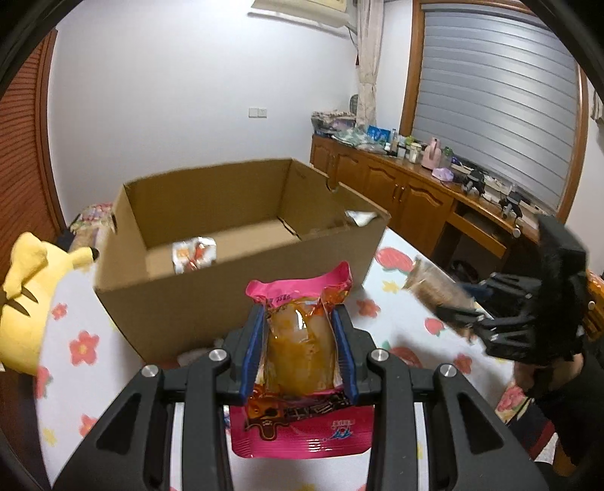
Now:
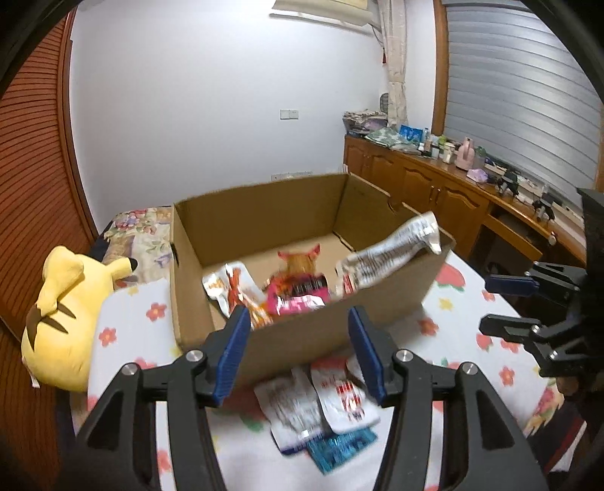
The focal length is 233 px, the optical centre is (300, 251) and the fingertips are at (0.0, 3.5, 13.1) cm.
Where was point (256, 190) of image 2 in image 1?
[200, 173]
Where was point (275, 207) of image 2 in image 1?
[218, 189]
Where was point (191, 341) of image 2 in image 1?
[108, 287]
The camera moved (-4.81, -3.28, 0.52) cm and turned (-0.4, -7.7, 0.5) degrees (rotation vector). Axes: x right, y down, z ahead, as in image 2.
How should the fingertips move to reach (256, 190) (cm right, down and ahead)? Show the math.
Match in image 1: (200, 173)
Lens distortion: too large to triangulate
Depth ≈ 34.4 cm
Right of the camera ≈ -6.7 cm
Down from the camera ≈ -9.2 cm
From the fingertips = (right, down, depth) − fingertips = (-6.7, -9.2, 34.4) − (0.0, 3.5, 13.1) = (-6.7, -12.7, 21.3) cm
Between the fingers? no
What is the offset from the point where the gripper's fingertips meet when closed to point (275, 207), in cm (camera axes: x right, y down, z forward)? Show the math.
Match in image 1: (218, 189)
Lens distortion: too large to triangulate
Depth ≈ 37.3 cm
Right of the camera ≈ -4.2 cm
Down from the camera ≈ -7.1 cm
From the fingertips = (right, down, depth) − fingertips = (-4.2, -7.1, 37.3) − (0.0, 3.5, 13.1) = (-4.2, -10.6, 24.2) cm
Between the fingers? no
